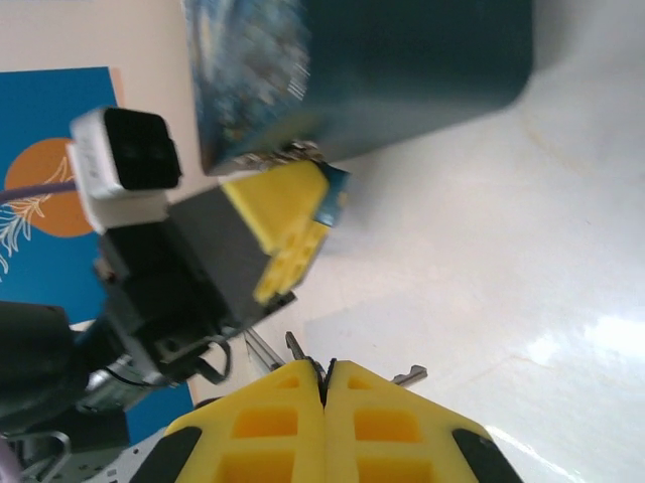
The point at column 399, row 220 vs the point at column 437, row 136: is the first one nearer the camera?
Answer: nope
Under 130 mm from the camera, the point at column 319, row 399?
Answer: yep
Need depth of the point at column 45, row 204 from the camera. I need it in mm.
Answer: about 633 mm
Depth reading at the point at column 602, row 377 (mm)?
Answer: about 132 mm
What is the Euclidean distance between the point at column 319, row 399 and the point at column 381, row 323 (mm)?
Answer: about 198 mm
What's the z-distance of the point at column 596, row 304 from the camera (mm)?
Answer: about 128 mm
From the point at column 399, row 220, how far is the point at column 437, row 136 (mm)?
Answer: about 56 mm
